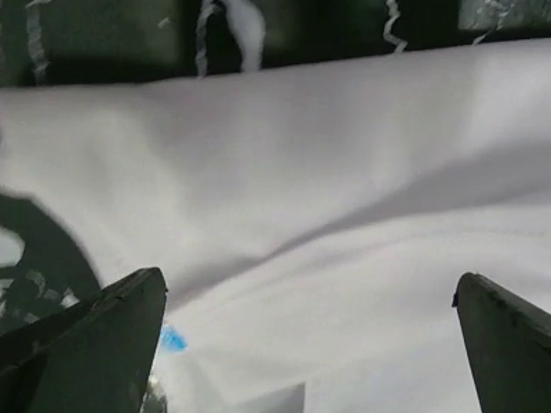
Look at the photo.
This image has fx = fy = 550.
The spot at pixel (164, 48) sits 16.1 cm from the camera.
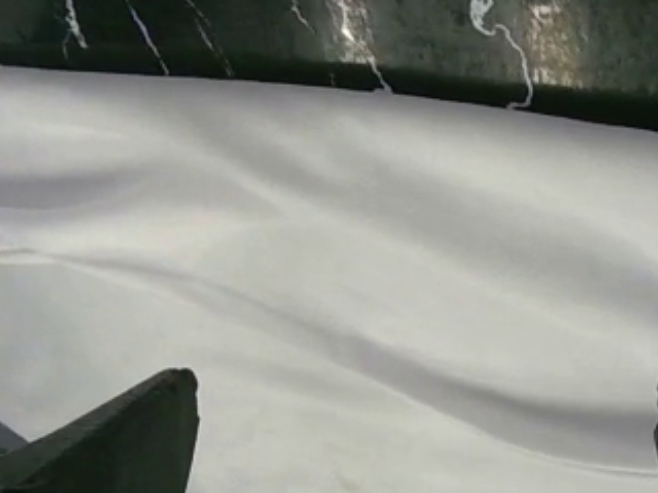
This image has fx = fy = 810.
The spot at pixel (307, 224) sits 24.2 cm from the camera.
